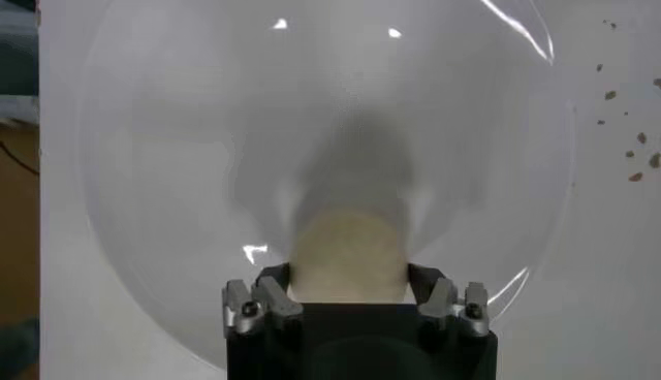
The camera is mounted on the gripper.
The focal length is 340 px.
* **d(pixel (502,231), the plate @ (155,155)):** 24.9 cm
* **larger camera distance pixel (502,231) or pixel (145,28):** Pixel (502,231)
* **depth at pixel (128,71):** 21.4 cm
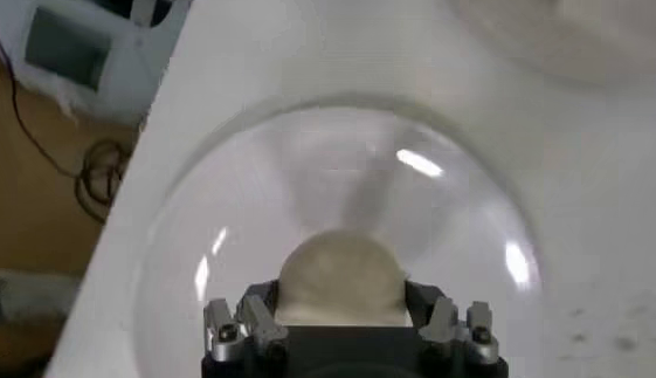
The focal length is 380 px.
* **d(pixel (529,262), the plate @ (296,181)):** 19.6 cm
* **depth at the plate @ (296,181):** 30.7 cm
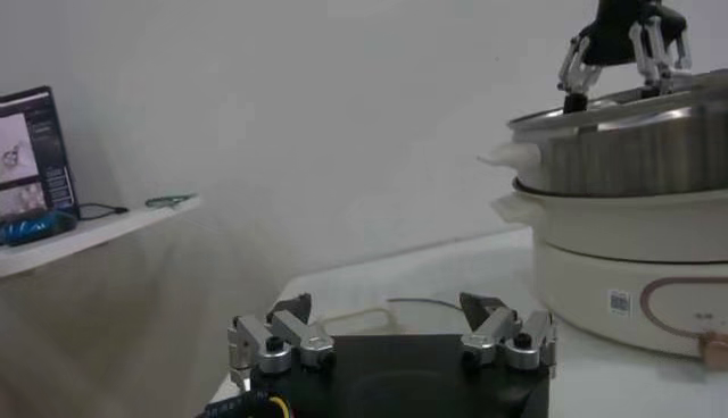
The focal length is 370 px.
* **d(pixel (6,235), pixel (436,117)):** 66.2 cm
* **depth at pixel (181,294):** 82.6 cm
